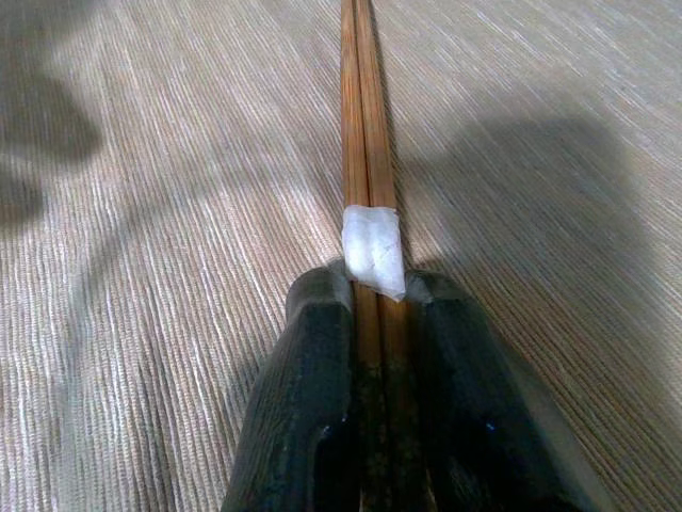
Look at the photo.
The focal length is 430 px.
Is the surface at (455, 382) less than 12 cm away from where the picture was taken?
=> Yes
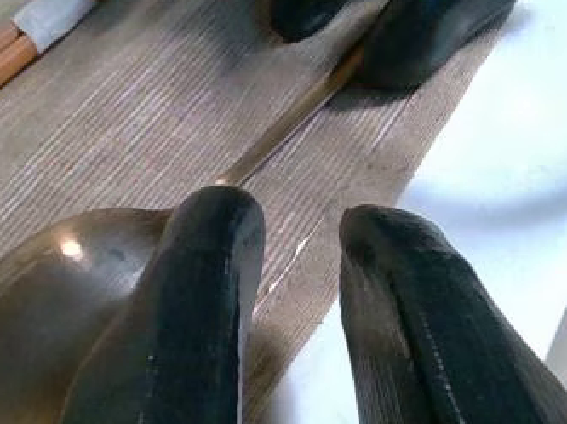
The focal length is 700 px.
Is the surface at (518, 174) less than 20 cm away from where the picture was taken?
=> Yes
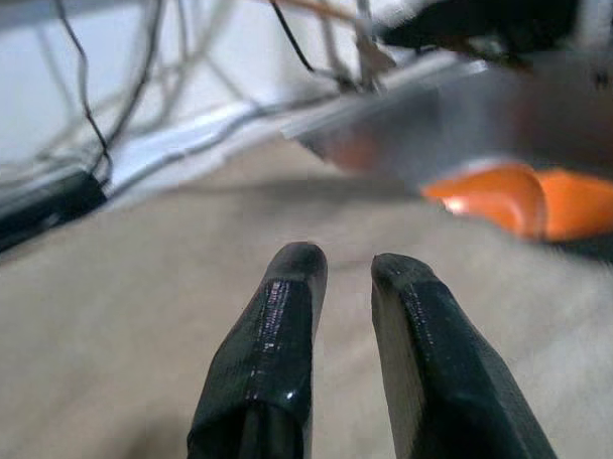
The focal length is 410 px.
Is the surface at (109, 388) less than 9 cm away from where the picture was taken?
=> No
